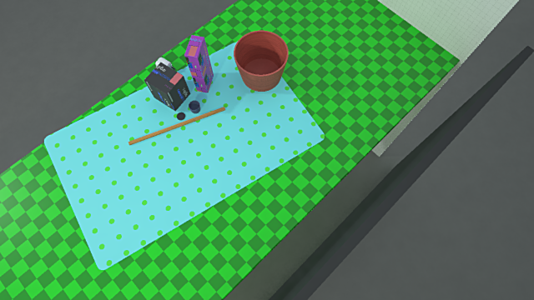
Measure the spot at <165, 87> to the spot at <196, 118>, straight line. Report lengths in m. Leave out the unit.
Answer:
0.115
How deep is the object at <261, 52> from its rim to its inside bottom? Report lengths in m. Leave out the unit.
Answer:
0.097
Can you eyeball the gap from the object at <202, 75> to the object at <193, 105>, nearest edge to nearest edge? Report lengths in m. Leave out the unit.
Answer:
0.039
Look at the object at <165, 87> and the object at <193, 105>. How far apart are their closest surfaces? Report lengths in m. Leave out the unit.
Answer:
0.026
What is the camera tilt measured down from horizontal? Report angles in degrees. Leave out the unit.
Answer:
69
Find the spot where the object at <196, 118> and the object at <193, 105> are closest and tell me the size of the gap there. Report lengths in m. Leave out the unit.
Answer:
0.011
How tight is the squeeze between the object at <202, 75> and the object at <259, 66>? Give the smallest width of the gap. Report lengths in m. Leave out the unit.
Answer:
0.064
